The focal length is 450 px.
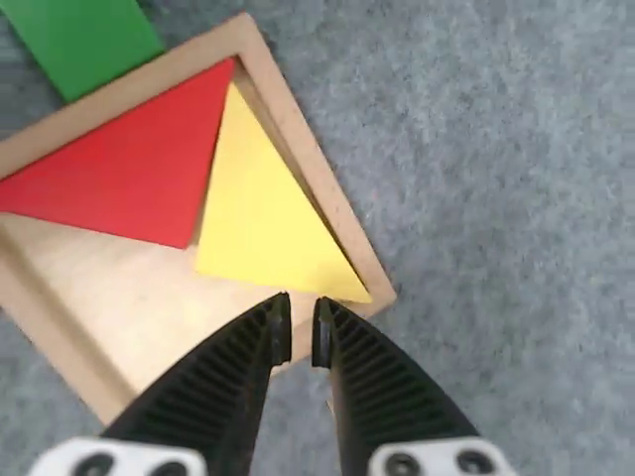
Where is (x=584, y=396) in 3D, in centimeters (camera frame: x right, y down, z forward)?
(13.4, 8.2, 23.4)

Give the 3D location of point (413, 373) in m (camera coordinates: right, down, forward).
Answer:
(0.019, 0.030, 0.099)

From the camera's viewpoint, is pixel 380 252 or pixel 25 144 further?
pixel 380 252

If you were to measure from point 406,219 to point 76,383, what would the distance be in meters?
0.141

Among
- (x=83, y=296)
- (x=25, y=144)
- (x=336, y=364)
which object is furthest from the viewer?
(x=83, y=296)

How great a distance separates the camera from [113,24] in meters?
0.140

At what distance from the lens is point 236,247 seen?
0.171 metres

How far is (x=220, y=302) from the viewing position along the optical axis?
0.574ft

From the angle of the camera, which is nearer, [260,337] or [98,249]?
[260,337]

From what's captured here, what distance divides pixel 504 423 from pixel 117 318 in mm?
187

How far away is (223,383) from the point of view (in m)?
0.093

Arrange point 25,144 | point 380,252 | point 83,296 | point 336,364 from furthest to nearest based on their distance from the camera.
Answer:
point 380,252 > point 83,296 > point 25,144 > point 336,364

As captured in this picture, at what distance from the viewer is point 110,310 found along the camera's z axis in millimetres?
166

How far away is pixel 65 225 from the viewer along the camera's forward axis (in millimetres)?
150

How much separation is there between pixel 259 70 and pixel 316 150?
3.3 centimetres

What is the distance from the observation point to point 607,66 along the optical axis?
0.196m

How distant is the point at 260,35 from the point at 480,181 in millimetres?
107

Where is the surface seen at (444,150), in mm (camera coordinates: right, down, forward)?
(48, -37, 186)

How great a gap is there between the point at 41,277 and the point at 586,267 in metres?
0.233

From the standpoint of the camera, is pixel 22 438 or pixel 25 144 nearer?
pixel 25 144

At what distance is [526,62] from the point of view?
186mm

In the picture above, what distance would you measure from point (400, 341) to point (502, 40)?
0.133 metres

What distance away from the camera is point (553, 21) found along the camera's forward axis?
0.607 ft
